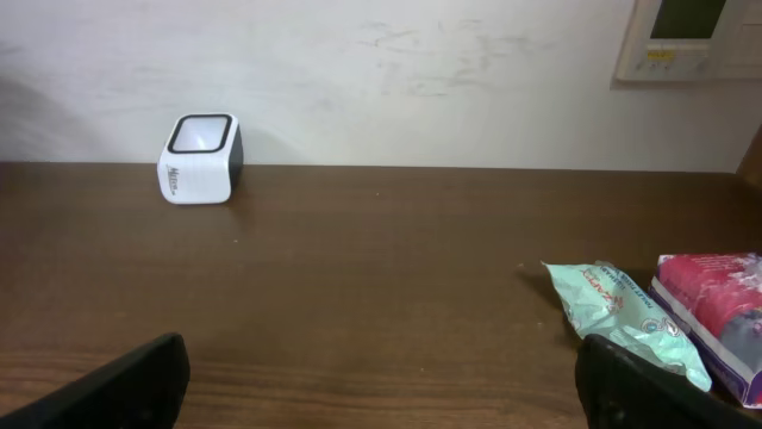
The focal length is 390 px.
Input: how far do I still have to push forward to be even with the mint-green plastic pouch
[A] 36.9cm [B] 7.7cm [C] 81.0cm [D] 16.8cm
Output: [D]
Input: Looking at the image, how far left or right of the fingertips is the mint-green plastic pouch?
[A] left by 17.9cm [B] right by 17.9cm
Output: [B]
